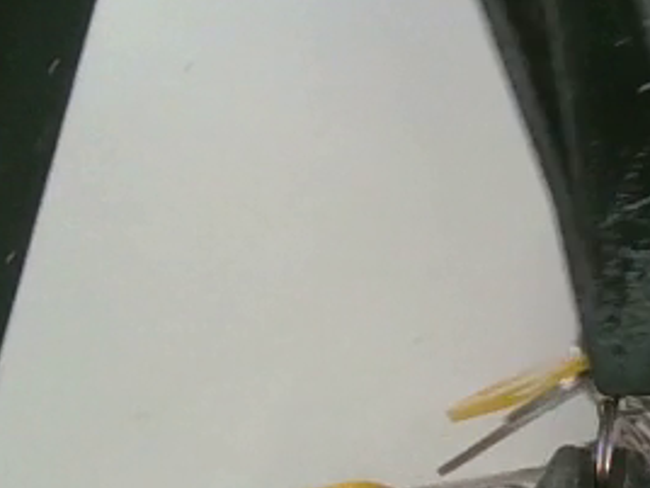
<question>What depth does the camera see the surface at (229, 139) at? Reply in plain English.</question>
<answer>The surface at (229, 139) has a depth from the camera of 0.373m.</answer>
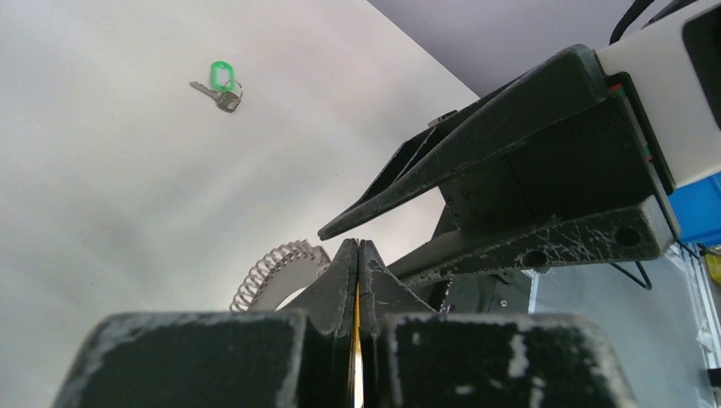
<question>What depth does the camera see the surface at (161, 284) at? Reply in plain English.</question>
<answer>The surface at (161, 284) has a depth from the camera of 0.285m.</answer>
